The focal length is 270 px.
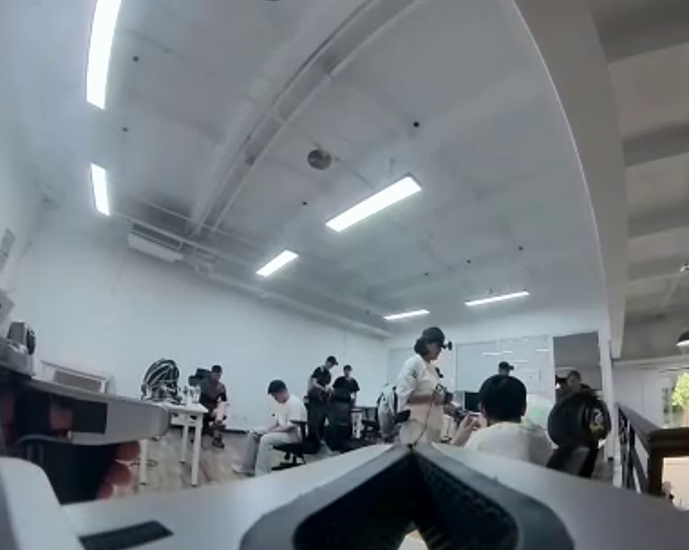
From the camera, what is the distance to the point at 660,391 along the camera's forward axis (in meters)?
3.159

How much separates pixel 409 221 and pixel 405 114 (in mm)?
1802

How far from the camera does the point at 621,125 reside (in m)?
1.736

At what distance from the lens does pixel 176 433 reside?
12.509 ft

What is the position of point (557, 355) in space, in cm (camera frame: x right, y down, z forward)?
(389.1, 144.6, 389.2)

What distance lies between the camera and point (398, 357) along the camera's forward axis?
6.136m

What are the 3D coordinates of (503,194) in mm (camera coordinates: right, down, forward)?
(2003, -1108, 3112)

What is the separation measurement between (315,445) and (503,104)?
13.719ft

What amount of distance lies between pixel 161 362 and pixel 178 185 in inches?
98.68

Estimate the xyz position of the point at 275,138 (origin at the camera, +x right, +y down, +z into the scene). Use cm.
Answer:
(-73.9, -139.3, 276.3)

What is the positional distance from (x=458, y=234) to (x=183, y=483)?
15.686 ft

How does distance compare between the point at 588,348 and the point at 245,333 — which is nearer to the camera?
the point at 588,348

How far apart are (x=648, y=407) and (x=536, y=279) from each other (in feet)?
13.947

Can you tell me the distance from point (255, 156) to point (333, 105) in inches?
44.72

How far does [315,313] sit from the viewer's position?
612.8cm

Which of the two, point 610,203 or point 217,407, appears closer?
point 610,203

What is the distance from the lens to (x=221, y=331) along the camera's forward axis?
16.713 ft

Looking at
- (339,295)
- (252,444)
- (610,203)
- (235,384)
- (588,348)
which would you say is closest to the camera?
(610,203)

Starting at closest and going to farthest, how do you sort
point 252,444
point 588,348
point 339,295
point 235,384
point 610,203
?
point 610,203, point 252,444, point 588,348, point 235,384, point 339,295

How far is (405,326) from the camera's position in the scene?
6.324 metres

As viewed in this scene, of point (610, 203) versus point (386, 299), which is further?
point (386, 299)

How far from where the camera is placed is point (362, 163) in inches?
127.66

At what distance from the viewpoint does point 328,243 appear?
5064 mm
